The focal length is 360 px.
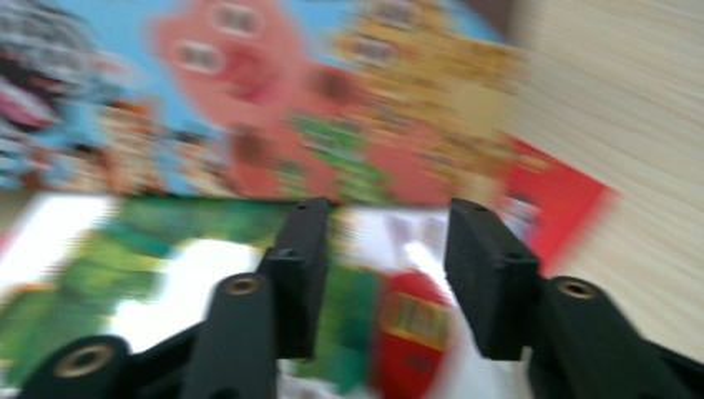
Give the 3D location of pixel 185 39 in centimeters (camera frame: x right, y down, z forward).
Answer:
(-6.3, -6.1, 13.6)

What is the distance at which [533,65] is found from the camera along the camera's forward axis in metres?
0.234

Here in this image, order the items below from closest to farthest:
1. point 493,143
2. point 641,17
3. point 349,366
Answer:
point 349,366 < point 493,143 < point 641,17

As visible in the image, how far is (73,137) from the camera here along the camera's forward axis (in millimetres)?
161

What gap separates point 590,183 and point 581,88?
83 mm

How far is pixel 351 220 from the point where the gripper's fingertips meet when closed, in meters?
0.051

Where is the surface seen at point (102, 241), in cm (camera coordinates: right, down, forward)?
(-11.1, 1.9, 15.9)

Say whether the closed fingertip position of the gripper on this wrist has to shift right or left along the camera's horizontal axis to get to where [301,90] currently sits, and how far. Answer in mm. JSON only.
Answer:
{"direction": "left", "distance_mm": 29}

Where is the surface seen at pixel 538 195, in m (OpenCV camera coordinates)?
(0.085, -0.002, 0.164)

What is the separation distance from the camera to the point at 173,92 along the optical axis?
147mm

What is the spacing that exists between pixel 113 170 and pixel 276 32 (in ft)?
0.340

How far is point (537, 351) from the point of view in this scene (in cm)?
6.7

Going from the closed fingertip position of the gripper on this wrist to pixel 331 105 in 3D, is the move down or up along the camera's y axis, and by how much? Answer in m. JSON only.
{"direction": "up", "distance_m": 0.044}

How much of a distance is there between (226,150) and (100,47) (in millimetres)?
60

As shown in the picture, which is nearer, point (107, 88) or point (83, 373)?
point (83, 373)

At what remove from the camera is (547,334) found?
6.3 centimetres

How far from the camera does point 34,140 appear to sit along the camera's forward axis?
0.163 m

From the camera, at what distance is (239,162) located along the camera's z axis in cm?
16.2

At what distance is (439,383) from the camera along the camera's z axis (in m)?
0.120

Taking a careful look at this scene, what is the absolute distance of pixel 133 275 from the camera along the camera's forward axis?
0.485 ft

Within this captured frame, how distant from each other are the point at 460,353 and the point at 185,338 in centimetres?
9.6

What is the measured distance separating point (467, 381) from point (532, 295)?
6.5cm

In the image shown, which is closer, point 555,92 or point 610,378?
point 610,378

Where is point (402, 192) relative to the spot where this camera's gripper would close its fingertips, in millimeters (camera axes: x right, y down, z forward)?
(14, -10, 50)

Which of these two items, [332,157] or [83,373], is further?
[332,157]

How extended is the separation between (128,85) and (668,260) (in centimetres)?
23.3

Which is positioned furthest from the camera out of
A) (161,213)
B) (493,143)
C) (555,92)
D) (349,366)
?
(555,92)
